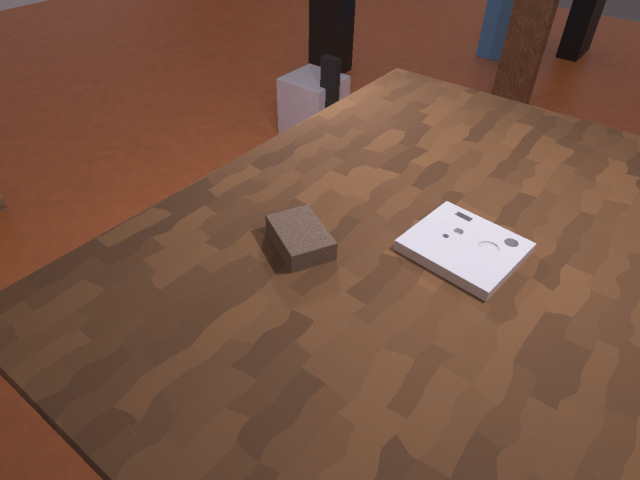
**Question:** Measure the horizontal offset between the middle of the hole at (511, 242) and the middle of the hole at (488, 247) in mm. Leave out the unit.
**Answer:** 40

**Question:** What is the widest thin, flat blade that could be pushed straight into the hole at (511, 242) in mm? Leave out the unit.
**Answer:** 21

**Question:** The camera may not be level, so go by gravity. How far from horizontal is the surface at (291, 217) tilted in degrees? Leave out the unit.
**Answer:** 0

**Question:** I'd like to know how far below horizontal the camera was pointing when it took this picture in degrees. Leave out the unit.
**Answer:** 40

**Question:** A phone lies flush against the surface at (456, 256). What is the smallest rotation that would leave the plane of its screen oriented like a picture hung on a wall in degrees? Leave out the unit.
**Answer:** 90

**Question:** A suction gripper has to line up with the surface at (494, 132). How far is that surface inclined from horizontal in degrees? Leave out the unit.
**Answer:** 0

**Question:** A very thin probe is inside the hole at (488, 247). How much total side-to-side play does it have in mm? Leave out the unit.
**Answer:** 31

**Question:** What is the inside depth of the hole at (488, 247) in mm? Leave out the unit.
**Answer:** 3

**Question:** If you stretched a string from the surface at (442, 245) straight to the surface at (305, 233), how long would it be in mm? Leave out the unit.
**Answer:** 205

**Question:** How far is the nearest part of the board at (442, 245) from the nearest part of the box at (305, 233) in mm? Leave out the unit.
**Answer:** 91

